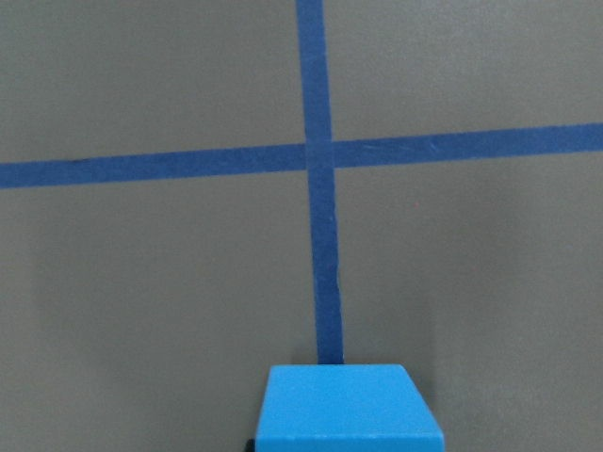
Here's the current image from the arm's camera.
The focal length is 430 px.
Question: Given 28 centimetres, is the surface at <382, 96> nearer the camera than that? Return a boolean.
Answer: True

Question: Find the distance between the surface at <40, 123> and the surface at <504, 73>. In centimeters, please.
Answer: 17.9 centimetres

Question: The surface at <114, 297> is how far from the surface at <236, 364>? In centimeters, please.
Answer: 5.5 centimetres

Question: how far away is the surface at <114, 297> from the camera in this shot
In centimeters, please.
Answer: 17.2 centimetres

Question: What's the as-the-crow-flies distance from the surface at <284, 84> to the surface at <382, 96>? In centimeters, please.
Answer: 3.7 centimetres

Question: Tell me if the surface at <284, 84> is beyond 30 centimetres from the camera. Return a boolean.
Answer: False

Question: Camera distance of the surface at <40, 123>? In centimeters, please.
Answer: 17.2 centimetres

